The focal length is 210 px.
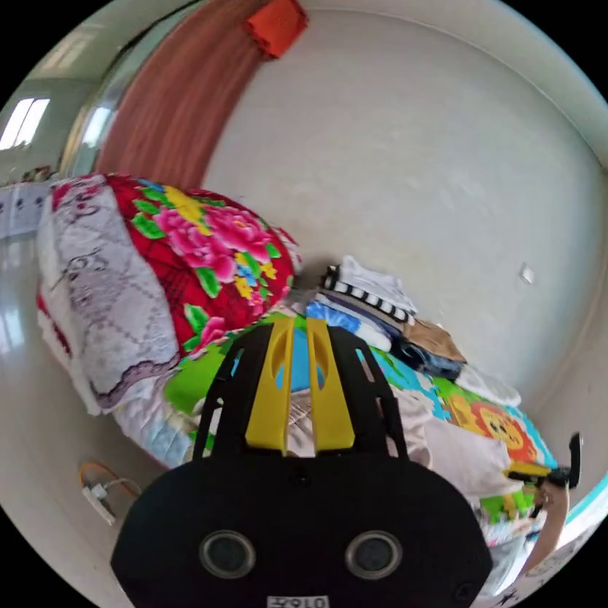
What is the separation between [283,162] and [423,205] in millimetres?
902

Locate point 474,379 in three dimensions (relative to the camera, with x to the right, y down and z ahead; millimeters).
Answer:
(972, 415, 875)

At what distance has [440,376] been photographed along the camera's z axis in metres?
0.842

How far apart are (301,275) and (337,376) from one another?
125.6 cm

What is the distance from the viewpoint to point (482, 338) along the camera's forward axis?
1100mm

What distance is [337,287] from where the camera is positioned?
87.4 cm

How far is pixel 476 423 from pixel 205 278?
1071mm

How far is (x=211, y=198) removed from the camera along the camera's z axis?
34.22 inches

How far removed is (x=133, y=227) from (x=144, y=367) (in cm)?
34.1

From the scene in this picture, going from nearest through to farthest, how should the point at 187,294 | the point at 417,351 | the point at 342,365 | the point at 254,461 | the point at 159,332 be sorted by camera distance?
1. the point at 254,461
2. the point at 342,365
3. the point at 159,332
4. the point at 187,294
5. the point at 417,351

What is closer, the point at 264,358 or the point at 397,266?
the point at 264,358

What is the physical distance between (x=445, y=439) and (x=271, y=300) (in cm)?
76.5

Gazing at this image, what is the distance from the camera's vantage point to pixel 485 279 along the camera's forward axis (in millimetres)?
1020

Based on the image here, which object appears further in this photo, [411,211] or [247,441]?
[411,211]

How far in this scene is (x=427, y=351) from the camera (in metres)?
0.831

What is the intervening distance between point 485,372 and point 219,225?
193.8 centimetres

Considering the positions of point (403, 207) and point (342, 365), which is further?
point (403, 207)

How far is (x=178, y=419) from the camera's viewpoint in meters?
0.299

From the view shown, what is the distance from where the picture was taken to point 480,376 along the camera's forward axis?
0.945m

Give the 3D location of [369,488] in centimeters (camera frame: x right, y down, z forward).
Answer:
(1.8, 4.9, 3.9)

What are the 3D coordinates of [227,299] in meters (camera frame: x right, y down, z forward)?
(-0.206, -0.013, 0.533)

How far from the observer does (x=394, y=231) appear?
1.119 metres

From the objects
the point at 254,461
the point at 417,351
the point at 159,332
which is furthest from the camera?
the point at 417,351
